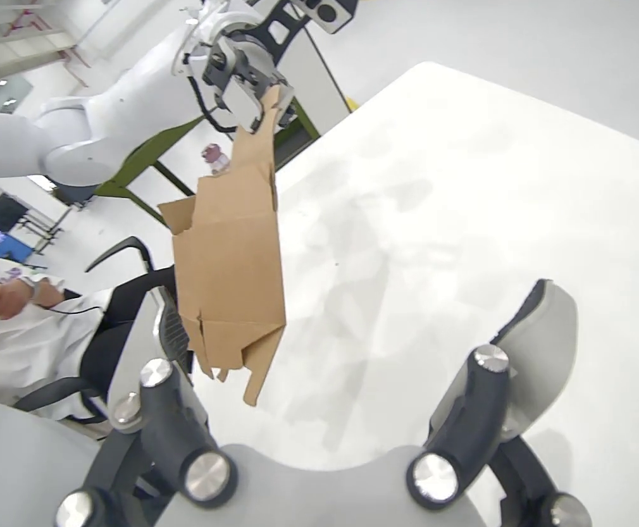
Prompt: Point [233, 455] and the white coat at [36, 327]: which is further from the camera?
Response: white coat at [36, 327]

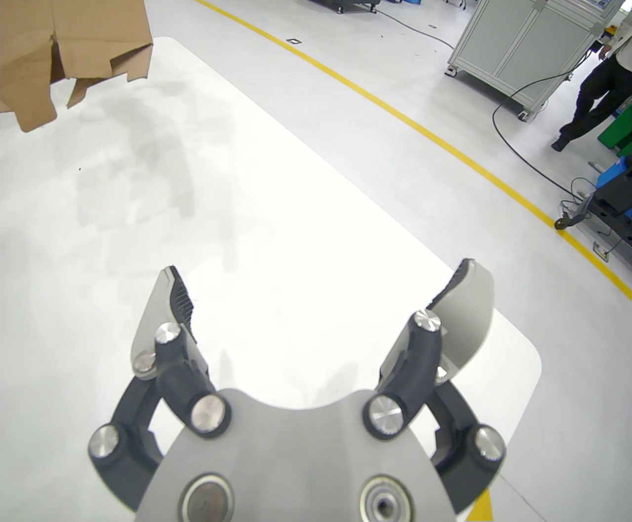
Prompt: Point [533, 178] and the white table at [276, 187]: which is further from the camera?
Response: point [533, 178]

